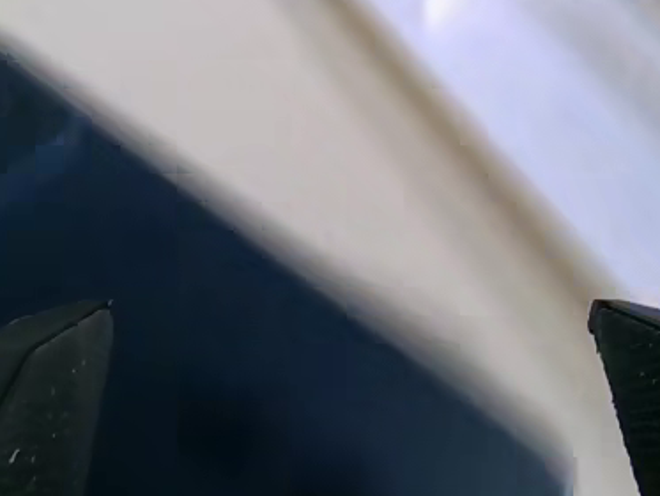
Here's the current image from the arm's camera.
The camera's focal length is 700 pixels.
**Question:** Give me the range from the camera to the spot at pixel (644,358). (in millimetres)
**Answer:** Close to 91 mm.

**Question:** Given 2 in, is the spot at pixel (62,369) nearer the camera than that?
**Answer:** no

